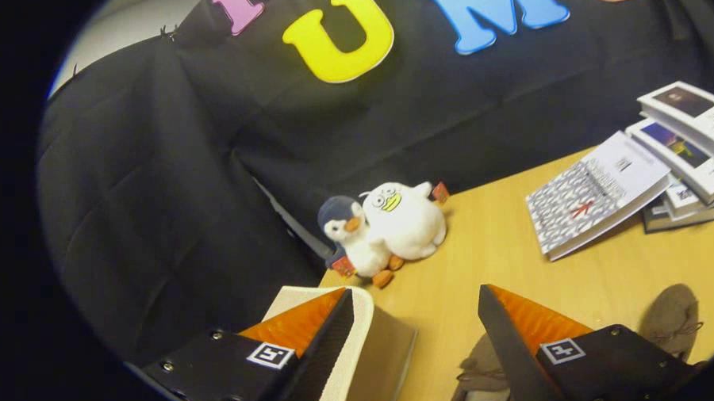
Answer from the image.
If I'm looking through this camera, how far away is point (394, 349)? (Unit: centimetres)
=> 33.2 centimetres
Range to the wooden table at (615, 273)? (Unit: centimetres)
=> 22.3 centimetres
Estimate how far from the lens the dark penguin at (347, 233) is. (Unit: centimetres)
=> 53.8 centimetres
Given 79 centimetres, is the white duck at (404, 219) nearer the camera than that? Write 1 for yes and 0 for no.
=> 1
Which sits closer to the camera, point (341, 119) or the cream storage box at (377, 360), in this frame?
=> The cream storage box at (377, 360)
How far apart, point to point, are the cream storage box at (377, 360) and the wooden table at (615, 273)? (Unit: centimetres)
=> 37.5 centimetres
